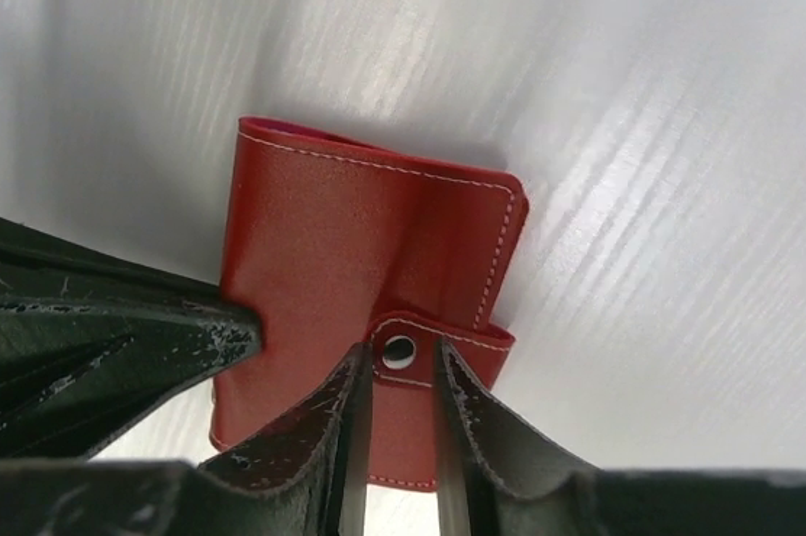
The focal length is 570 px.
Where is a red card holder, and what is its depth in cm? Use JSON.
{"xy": [358, 242], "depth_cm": 15.3}
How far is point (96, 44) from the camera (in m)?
0.15
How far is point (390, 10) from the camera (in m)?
0.14
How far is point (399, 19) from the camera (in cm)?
14.2
